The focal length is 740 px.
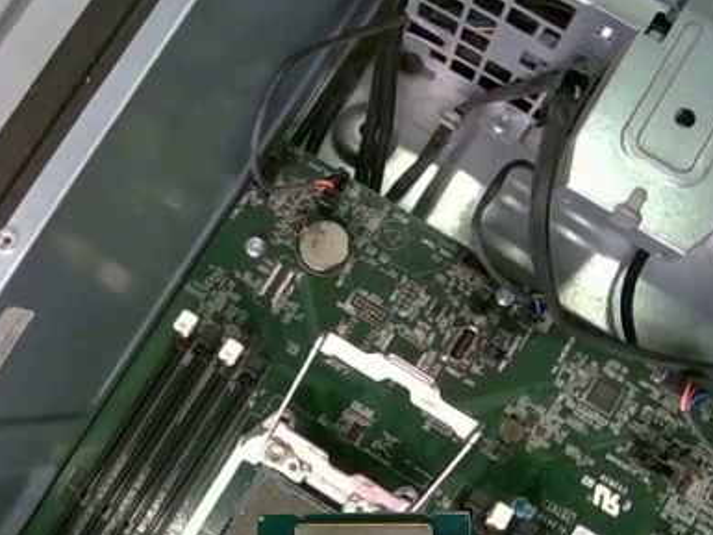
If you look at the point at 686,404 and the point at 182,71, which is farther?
the point at 686,404

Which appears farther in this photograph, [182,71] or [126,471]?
[126,471]

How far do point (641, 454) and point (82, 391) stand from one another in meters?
0.210

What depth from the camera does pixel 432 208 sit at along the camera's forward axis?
1.023ft

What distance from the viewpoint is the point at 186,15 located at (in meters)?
0.152

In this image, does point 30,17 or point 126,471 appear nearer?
point 126,471

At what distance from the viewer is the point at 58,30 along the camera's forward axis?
1.083 ft

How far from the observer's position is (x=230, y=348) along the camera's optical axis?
27.0 cm

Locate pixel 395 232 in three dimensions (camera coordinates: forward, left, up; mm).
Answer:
(296, -15, 14)

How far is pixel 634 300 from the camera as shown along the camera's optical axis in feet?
1.002

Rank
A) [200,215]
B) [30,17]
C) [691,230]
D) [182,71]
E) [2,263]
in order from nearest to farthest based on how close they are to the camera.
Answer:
[2,263]
[182,71]
[691,230]
[200,215]
[30,17]

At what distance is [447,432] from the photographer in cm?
28.4

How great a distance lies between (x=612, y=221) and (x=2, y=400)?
18.2 cm

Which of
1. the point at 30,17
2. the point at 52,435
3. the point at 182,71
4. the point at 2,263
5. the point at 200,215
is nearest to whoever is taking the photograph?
the point at 2,263

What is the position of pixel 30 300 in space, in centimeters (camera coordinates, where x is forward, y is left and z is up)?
(17.8, 8.1, -0.8)

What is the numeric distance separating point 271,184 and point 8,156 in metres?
0.155

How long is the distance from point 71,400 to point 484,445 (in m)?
0.154

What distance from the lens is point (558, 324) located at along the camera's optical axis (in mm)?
277

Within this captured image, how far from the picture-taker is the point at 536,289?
303 millimetres

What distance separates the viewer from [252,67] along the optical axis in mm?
232

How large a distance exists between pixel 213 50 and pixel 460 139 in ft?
0.496

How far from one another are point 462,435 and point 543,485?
36 millimetres

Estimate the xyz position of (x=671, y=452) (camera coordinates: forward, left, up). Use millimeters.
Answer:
(284, -120, -71)
